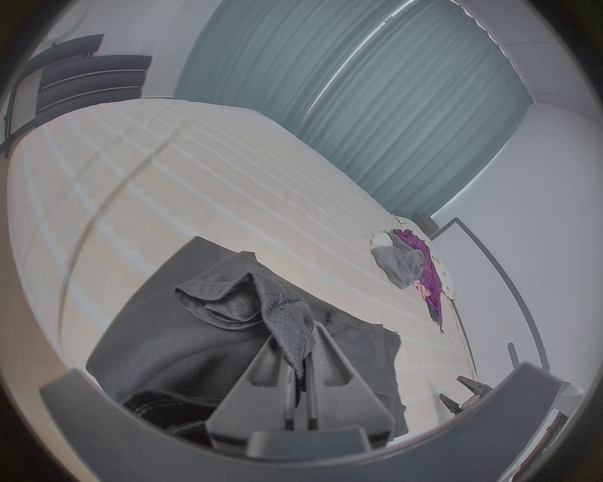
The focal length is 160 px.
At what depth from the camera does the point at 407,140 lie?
1.162m

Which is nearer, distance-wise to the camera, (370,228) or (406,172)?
(370,228)

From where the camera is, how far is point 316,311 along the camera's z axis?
23.1 centimetres

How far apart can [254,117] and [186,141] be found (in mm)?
766

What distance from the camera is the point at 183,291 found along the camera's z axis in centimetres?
12.3

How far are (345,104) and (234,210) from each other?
148.8cm

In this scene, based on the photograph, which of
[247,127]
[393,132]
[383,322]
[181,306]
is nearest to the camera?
[181,306]

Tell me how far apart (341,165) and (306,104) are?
0.653 meters

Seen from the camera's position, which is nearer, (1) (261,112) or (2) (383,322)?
(2) (383,322)

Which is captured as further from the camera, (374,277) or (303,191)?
(303,191)

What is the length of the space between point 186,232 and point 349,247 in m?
0.378

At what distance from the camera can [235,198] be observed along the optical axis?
0.298 m

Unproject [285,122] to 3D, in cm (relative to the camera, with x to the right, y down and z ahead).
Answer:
(-14.4, -111.3, 131.2)

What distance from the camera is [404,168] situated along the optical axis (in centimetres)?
132.3

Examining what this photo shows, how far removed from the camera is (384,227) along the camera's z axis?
81.9 cm

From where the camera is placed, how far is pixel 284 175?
490mm

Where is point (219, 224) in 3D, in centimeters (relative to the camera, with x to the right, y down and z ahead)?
(-13.0, -2.6, 23.9)

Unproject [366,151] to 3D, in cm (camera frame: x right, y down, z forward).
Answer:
(60.1, -83.1, 131.8)

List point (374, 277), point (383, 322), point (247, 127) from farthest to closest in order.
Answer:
point (247, 127) → point (374, 277) → point (383, 322)

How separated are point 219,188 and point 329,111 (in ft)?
4.686

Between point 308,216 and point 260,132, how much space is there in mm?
588

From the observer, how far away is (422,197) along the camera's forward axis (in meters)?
1.466

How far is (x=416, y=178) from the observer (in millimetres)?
1353
